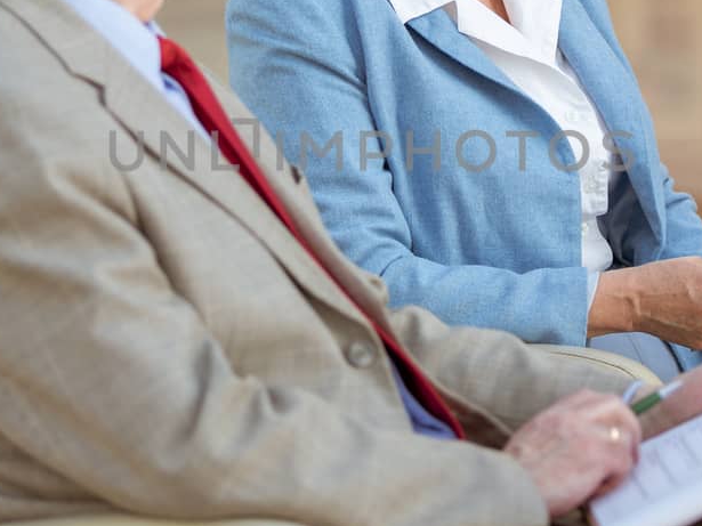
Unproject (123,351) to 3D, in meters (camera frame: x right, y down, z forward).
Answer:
(-0.21, 0.08, 4.15)

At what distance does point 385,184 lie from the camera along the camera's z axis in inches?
232

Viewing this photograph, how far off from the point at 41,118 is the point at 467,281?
64.9 inches

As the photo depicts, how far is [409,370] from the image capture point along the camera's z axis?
4919mm

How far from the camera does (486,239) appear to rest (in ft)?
19.9

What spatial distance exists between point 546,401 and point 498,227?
91 centimetres

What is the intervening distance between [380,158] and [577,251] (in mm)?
369

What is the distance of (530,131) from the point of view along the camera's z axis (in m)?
6.11

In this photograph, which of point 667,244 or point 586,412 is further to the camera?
point 667,244

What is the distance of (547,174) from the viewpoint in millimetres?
6096

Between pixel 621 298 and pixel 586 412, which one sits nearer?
pixel 586 412

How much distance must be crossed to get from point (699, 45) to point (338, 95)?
1347 cm

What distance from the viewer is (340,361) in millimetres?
4633

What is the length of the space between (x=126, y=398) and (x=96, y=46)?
17.5 inches

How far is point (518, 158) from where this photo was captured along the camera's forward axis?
6.08 meters

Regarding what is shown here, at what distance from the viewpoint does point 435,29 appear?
607 centimetres

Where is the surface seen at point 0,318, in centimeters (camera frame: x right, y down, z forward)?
(-32, 5, 418)

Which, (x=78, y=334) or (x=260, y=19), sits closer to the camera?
(x=78, y=334)

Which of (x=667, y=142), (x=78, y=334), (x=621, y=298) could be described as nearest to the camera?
(x=78, y=334)

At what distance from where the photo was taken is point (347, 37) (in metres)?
6.05

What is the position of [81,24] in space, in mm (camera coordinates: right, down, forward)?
(-266, -235, 4450)

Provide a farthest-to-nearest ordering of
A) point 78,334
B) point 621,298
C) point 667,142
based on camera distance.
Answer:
point 667,142
point 621,298
point 78,334

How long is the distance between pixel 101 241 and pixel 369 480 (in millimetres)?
352
